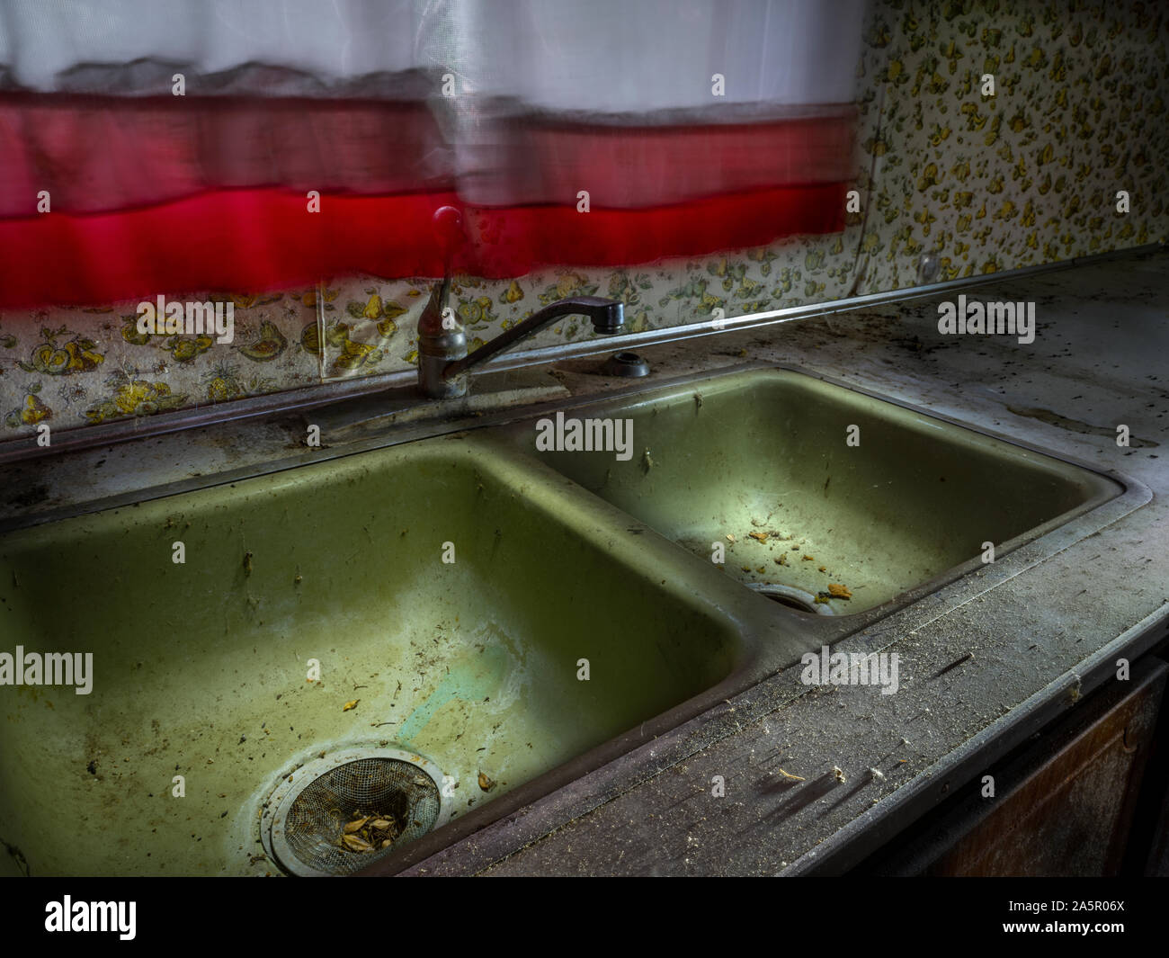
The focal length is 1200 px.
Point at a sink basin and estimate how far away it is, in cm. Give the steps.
Pixel: (821, 486)
Endpoints: (513, 439), (1115, 495)
Size in the image = sqrt((1115 - 513)^2 + (495 - 439)^2) = 605 px
Actual size ≈ 47.9 cm
Distance from the camera = focal length * actual size / size in the image = 1200 * 47.9 / 605 = 95.0 cm
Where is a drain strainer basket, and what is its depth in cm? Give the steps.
Pixel: (345, 801)
Endpoints: (263, 837), (441, 774)
Size in the image = sqrt((441 - 263)^2 + (837 - 774)^2) = 189 px
Actual size ≈ 11.7 cm
Distance from the camera = focal length * actual size / size in the image = 1200 * 11.7 / 189 = 74.3 cm
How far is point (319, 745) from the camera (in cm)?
77.4
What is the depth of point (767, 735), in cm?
60.1
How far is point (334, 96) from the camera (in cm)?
83.1
